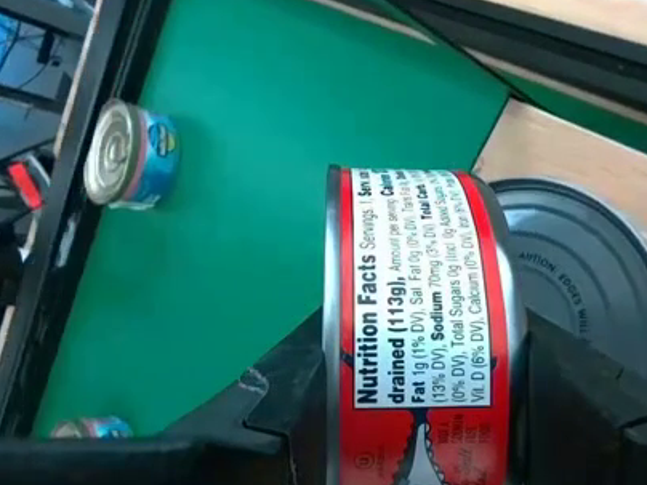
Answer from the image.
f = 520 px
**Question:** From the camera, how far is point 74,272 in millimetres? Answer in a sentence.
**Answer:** Point 74,272 has a depth from the camera of 564 mm.

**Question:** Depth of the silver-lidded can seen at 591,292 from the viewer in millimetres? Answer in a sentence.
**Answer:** The picture puts the silver-lidded can seen at 591,292 at a depth of 128 mm.

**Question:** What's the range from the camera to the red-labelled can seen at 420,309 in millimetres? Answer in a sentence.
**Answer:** Seen from the camera, the red-labelled can seen at 420,309 lies at a depth of 82 mm.

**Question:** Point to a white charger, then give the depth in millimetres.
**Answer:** There isn't a white charger in this view.

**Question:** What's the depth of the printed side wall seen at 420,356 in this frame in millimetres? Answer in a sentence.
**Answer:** The printed side wall seen at 420,356 has a depth from the camera of 79 mm.

